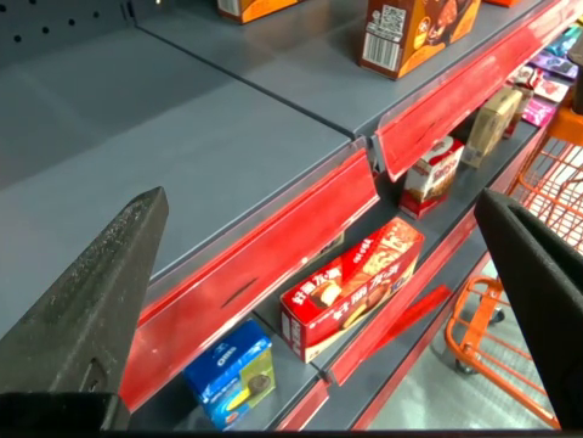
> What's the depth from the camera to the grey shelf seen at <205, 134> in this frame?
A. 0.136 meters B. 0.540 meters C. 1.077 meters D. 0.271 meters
D
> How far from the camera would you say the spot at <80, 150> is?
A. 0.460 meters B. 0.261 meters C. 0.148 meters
B
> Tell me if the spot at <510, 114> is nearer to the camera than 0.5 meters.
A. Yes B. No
B
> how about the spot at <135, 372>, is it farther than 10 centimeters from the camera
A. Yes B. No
A
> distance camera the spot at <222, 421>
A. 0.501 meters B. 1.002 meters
A
